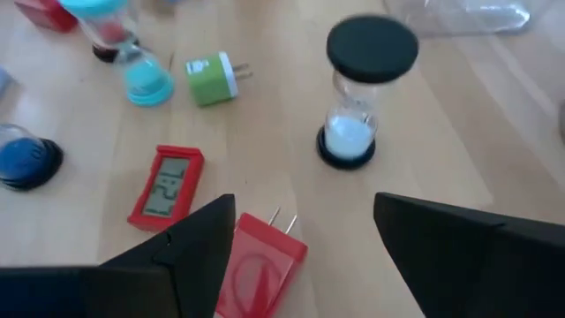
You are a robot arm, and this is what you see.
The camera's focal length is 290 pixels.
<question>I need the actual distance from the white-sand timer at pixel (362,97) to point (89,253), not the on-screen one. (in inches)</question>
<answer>8.2</answer>
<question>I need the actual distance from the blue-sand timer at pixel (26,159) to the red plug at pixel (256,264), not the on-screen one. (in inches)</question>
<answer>7.7</answer>
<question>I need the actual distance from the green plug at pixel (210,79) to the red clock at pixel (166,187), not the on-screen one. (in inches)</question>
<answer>3.7</answer>
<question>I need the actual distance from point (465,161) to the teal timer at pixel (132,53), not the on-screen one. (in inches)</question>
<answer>11.1</answer>
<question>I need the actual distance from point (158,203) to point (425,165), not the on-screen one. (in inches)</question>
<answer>7.9</answer>
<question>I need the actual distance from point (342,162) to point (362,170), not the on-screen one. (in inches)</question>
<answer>0.7</answer>
